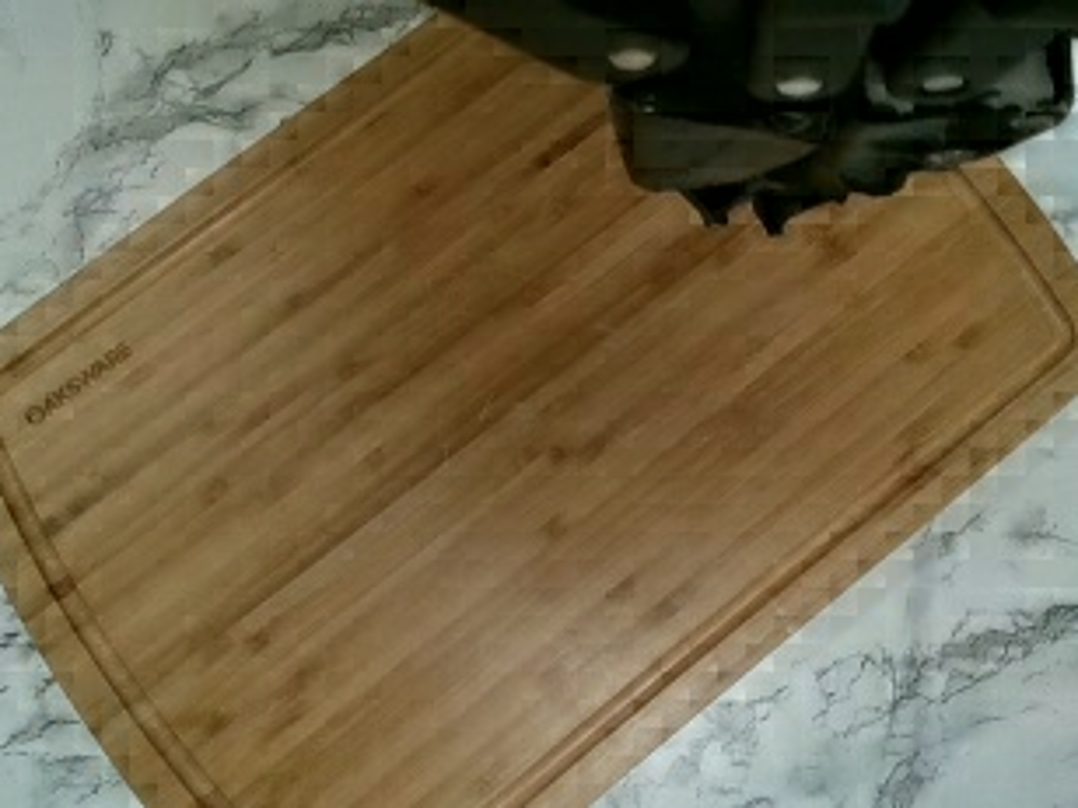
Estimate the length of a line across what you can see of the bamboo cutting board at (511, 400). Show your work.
Real size ≈ 29.4 cm
Opposite edges: (299, 114), (724, 688)
Size in pixels = sqrt((724 - 299)^2 + (688 - 114)^2) = 714 px
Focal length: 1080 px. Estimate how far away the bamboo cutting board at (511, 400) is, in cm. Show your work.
Distance from the camera = focal length * real size / size in pixels = 1080 * 29.4 / 714 = 44.5 cm
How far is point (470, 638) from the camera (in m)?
0.413
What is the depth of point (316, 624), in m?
0.416
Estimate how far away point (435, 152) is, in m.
0.456
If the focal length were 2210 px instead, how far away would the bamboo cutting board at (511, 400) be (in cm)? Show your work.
Distance from the camera = focal length * real size / size in pixels = 2210 * 29.4 / 714 = 91.0 cm
